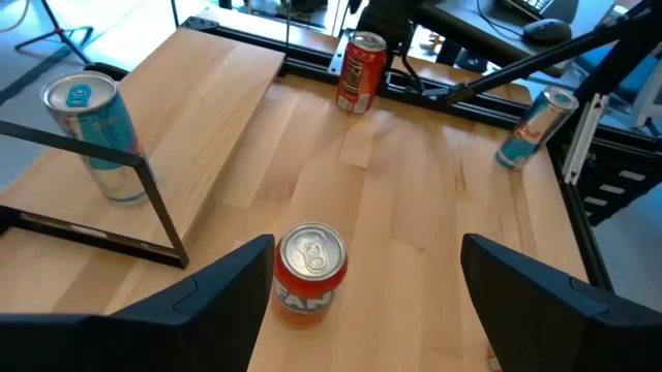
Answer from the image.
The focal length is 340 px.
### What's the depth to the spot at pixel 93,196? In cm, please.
About 35.9 centimetres

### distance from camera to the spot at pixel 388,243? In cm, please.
About 43.8 centimetres

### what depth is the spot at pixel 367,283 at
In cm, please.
About 39.9 centimetres

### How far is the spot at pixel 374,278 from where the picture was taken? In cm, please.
About 40.4 centimetres

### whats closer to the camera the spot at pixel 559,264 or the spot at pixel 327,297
The spot at pixel 327,297

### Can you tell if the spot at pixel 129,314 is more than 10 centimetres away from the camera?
No

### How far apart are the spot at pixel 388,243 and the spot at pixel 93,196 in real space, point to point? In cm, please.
About 34.7 centimetres

